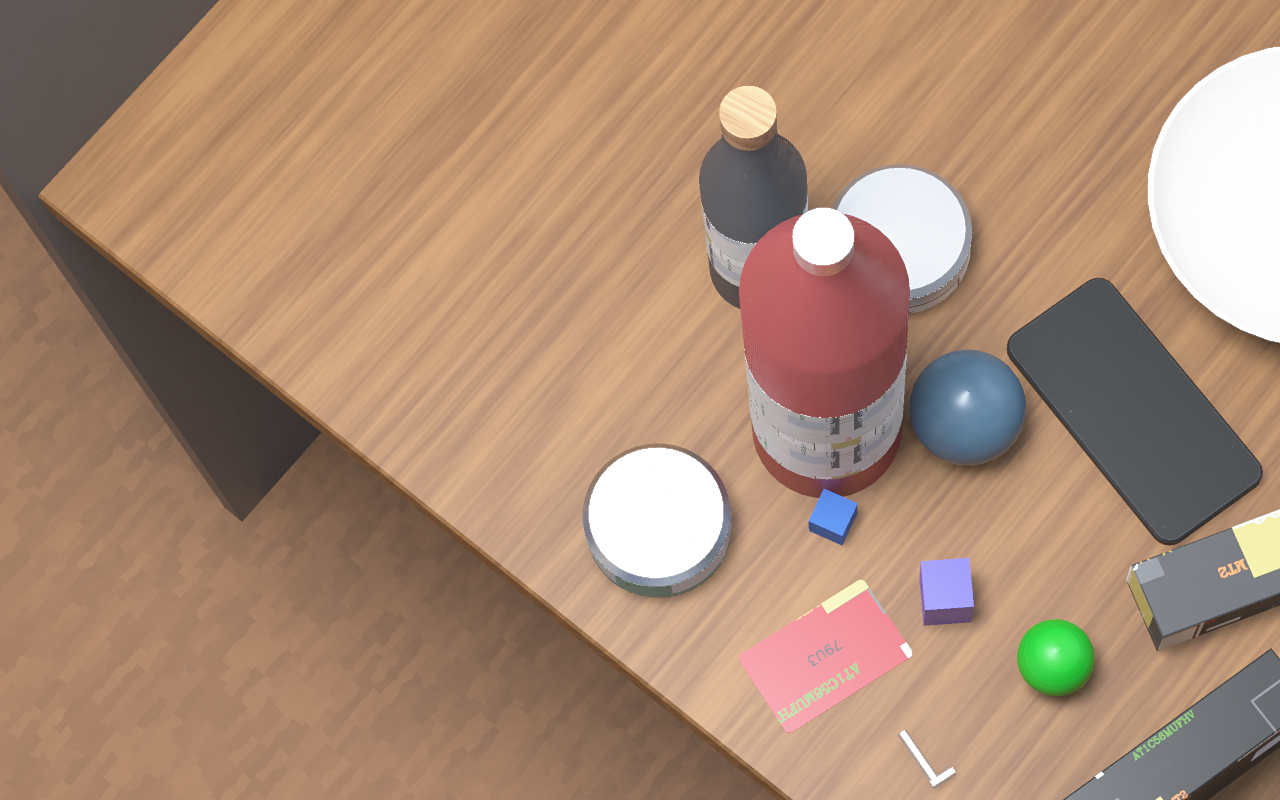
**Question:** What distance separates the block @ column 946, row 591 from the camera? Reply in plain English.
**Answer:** The block @ column 946, row 591 appears at a camera distance of 1.74 m.

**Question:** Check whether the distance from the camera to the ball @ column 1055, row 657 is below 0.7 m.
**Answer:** no

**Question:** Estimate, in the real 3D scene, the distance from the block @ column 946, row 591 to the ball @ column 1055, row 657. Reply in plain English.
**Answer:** The block @ column 946, row 591 and the ball @ column 1055, row 657 are 0.07 m apart.

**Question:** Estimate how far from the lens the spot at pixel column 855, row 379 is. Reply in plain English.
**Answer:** From the viewpoint of this photo, the spot at pixel column 855, row 379 is 1.60 m away.

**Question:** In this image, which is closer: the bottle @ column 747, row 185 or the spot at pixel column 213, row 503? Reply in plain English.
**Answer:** When the bottle @ column 747, row 185 and the spot at pixel column 213, row 503 are compared by distance to the camera, the closer is the bottle @ column 747, row 185.

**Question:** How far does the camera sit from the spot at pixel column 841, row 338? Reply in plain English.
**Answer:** The spot at pixel column 841, row 338 appears at a camera distance of 1.56 m.

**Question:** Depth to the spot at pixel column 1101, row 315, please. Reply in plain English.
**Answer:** From where the picture was taken, the spot at pixel column 1101, row 315 is about 1.81 m away.

